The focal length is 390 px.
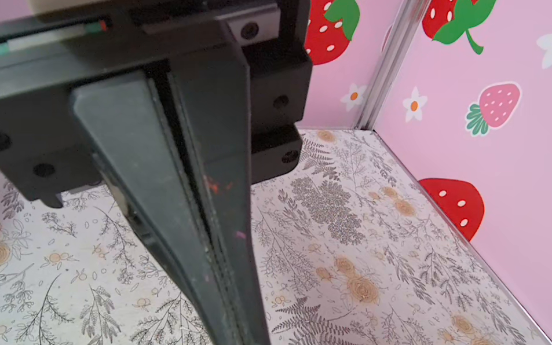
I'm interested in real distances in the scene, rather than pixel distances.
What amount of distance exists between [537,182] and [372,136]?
1.117 ft

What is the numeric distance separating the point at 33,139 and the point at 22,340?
1.152 ft

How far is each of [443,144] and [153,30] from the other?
72.1cm

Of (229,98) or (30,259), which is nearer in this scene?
(229,98)

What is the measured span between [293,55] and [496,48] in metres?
0.650

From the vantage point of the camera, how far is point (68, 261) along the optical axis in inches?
17.29

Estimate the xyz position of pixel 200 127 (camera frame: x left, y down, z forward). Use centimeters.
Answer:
(1.9, -1.0, 10.0)

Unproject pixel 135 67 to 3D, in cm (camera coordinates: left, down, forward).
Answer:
(3.6, -2.4, 10.3)

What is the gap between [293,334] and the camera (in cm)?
43.6

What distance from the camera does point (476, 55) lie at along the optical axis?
2.298 feet

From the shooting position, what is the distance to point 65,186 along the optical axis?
0.131 meters

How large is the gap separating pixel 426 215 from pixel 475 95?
0.673 feet

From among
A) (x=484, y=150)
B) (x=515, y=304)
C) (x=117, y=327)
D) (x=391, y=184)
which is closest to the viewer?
(x=117, y=327)

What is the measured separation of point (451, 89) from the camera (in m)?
0.742

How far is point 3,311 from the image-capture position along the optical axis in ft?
1.232

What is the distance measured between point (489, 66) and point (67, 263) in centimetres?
68.8

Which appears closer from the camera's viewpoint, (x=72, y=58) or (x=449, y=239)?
(x=72, y=58)

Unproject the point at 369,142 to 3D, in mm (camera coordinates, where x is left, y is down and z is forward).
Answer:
(-194, -53, 841)

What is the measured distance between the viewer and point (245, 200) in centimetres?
9.8

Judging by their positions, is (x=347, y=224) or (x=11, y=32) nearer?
(x=11, y=32)

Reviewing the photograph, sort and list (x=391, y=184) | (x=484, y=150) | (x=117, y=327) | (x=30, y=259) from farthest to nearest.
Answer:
1. (x=391, y=184)
2. (x=484, y=150)
3. (x=30, y=259)
4. (x=117, y=327)

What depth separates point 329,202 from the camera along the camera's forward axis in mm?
648

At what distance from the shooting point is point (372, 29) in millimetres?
826
